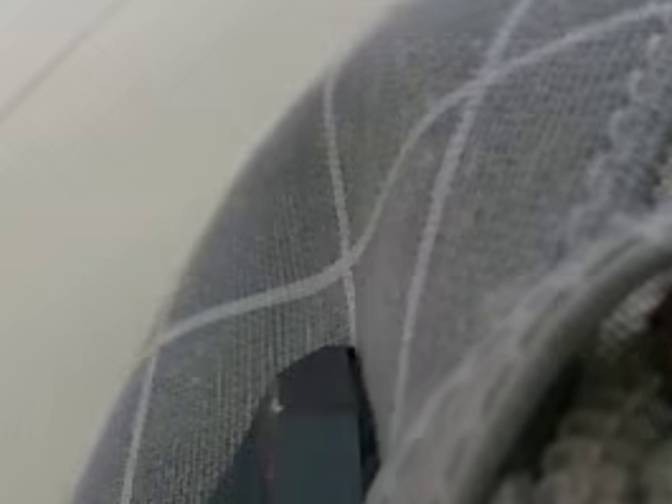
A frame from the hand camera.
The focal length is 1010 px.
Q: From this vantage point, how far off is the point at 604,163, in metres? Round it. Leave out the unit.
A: 0.07
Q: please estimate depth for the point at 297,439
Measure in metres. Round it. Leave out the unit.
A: 0.07
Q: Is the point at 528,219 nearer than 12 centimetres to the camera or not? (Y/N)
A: Y
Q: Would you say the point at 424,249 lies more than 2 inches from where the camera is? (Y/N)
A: Y
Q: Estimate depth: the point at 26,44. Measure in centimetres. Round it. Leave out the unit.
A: 31
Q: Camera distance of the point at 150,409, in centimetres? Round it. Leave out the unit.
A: 11
